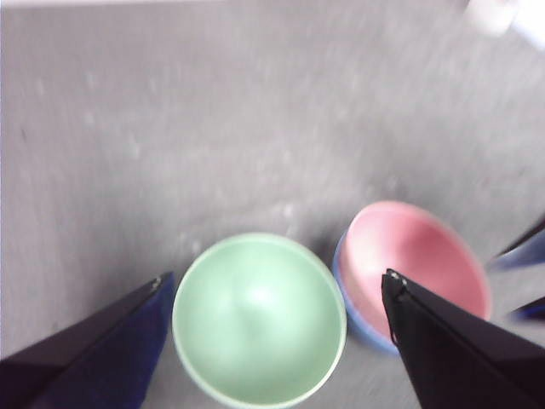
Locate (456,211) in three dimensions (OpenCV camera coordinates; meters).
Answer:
(0.253, 0.010, 0.556)

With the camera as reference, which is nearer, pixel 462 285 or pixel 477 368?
pixel 477 368

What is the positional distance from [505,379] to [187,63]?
64.1cm

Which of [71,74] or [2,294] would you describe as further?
[71,74]

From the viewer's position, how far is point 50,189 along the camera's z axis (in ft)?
1.455

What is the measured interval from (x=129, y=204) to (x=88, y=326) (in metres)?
0.385

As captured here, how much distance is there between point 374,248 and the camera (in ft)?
1.424

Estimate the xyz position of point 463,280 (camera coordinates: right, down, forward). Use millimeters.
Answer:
(183, 75, 384)

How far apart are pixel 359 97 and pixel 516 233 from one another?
0.321m

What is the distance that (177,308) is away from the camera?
325 mm

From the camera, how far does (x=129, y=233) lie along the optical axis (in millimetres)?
432

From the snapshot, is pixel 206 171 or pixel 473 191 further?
pixel 473 191

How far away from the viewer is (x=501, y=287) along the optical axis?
1.619 feet

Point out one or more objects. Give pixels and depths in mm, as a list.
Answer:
- red bowl (417, 265): 428 mm
- green bowl (260, 319): 406 mm

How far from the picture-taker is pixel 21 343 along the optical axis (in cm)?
34.7

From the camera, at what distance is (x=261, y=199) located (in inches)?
19.61

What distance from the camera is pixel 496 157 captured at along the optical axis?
0.647 m

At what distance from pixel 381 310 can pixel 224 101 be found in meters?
0.404
